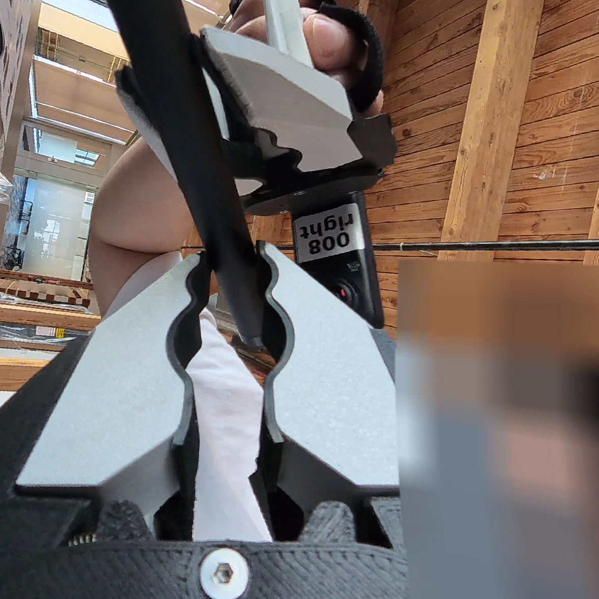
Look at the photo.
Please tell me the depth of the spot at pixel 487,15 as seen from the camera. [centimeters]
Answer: 247.1 centimeters
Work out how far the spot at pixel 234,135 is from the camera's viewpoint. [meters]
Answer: 0.174 meters
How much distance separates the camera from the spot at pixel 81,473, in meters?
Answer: 0.062 meters
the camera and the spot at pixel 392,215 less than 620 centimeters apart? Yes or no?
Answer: yes
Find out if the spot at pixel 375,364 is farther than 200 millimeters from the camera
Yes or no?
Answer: no
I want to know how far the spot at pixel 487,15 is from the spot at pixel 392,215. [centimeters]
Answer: 128.9 centimeters
